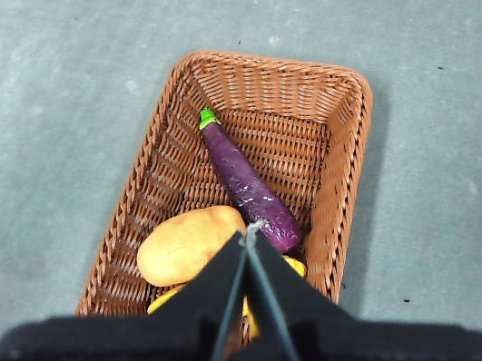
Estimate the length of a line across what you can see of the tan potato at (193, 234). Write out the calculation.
Real size ≈ 8.5 cm
Endpoints: (145, 280), (224, 206)
Size in pixels = sqrt((224 - 145)^2 + (280 - 206)^2) = 108 px
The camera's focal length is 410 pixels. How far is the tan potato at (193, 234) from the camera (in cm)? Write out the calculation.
Distance from the camera = focal length * real size / size in pixels = 410 * 8.5 / 108 = 32.3 cm
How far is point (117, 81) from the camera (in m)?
0.48
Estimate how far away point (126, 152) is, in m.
0.44
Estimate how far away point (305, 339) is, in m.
0.06
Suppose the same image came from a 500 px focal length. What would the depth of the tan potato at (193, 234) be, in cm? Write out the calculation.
Distance from the camera = focal length * real size / size in pixels = 500 * 8.5 / 108 = 39.4 cm
